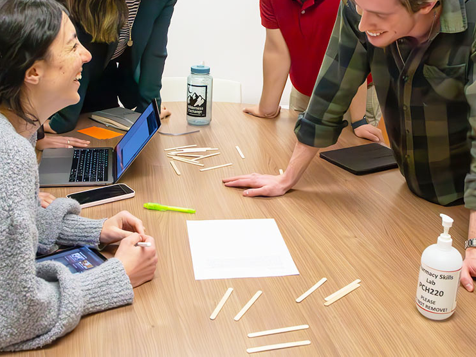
Please report the distance between the lens and the popsicle stick located at (278, 330).
1) 4.7 feet 2) 2.2 feet
1
How long is the popsicle stick located at (278, 330) from one end to the other?
1) 0.8 feet 2) 0.4 feet
2
From the hand sanitizer bottle located at (439, 276), how far is the laptop computer located at (98, 157)?
1) 3.3 feet 2) 6.5 feet 3) 12.7 feet 4) 24.7 feet
1
The smartphone on table length?
1) 0.5 feet 2) 4.0 feet 3) 1.0 feet 4) 2.0 feet
1
Estimate how far the popsicle stick located at (278, 330) lies from the smartphone on table located at (102, 195) in the physical scene.
1) 2.1 feet 2) 9.0 feet 3) 4.3 feet
1
Please, the length of the hand sanitizer bottle located at (439, 276)?
1) 1.0 feet 2) 0.6 feet
2
how long is the thing, the laptop computer
1) 0.6 feet 2) 1.1 feet
2
